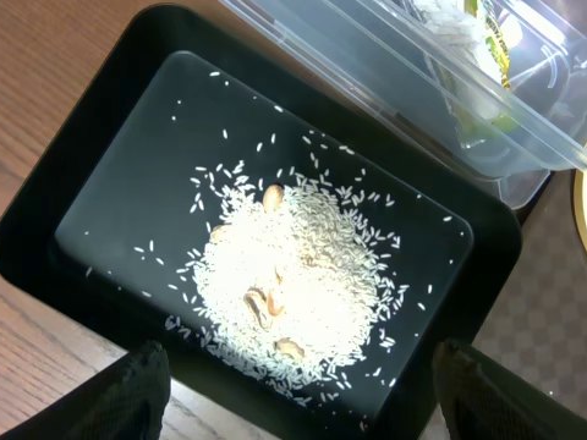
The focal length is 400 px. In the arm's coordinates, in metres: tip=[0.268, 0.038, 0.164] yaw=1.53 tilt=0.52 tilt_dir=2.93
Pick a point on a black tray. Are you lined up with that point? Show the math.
Black tray: at (104, 197)
Going straight down, the gripper lands at: (272, 286)
Gap right in the picture ~ -0.111 m
Gap up in the picture ~ 0.058 m
Picture right, in the arm's axes = (cos(yaw), sin(yaw)) = (cos(1.53), sin(1.53)) = (0.041, 0.999)
Picture up, in the arm's axes = (-sin(yaw), cos(yaw)) = (-0.999, 0.041)
Move = gap right * picture right + gap up * picture up = -0.111 * (0.041, 0.999) + 0.058 * (-0.999, 0.041) = (-0.062, -0.109) m
New position = tip + move = (0.268, 0.038) + (-0.062, -0.109) = (0.206, -0.071) m
Distance to move = sqrt((-0.062)**2 + (-0.109)**2) = 0.125 m
Lined up (within 0.02 m)? 0.125 >= 0.02, so no
